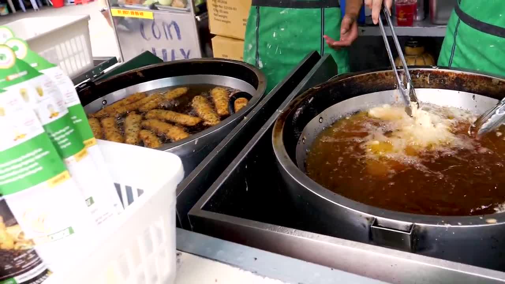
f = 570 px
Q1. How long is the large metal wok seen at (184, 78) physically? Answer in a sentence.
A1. The length of the large metal wok seen at (184, 78) is about 0.60 m.

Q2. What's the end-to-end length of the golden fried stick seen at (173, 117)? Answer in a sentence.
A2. The true length of the golden fried stick seen at (173, 117), not its pixel size, is 0.17 m.

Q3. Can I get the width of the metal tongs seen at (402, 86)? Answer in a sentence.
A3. Measured across, the metal tongs seen at (402, 86) comes to 0.04 m.

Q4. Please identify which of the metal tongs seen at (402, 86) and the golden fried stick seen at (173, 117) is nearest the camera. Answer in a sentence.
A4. Between the metal tongs seen at (402, 86) and the golden fried stick seen at (173, 117), the one more in the foreground is the metal tongs.

